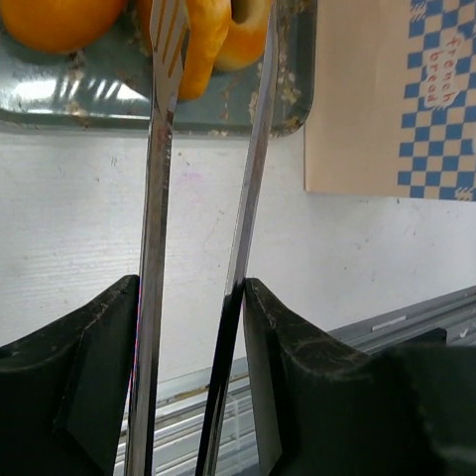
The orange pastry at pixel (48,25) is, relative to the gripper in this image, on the left.
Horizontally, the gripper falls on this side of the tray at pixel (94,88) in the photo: right
